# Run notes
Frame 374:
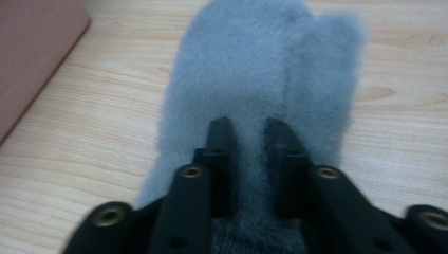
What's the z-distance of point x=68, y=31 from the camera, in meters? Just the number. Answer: 0.231
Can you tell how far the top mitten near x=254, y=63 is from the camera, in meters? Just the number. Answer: 0.124
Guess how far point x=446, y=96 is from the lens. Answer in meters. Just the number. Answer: 0.163
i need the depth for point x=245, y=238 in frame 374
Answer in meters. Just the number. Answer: 0.085
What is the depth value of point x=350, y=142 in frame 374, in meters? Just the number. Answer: 0.154
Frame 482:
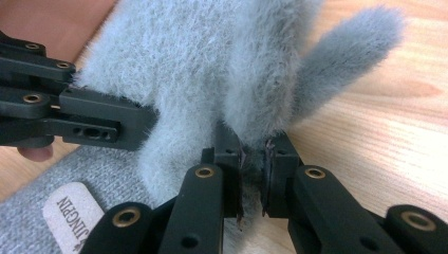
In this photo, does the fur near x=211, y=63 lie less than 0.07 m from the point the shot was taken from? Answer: No.
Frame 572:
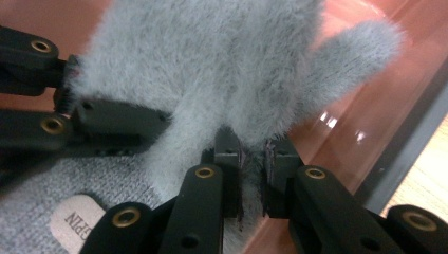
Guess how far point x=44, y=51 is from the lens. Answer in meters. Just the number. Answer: 0.082
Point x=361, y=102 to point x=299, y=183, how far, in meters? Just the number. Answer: 0.100
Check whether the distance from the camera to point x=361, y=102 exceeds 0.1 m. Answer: Yes.
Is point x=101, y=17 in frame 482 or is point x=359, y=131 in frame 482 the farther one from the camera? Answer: point x=101, y=17 in frame 482
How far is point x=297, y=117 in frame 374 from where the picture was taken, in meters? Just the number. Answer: 0.113
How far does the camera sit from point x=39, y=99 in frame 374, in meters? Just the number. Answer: 0.208
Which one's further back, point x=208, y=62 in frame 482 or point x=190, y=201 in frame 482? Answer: point x=208, y=62 in frame 482
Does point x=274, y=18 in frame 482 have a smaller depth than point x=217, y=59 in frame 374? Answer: Yes.
